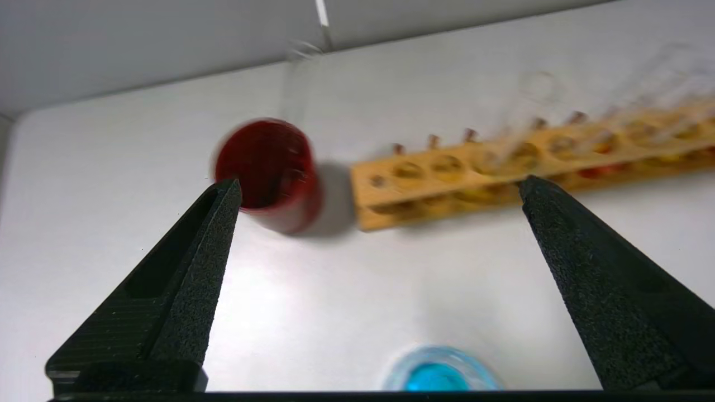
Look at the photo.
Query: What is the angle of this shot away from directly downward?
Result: 19 degrees
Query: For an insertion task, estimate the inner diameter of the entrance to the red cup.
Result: 7.5 centimetres
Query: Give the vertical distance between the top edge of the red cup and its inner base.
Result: 8.7 centimetres
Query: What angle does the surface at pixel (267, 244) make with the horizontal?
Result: 0 degrees
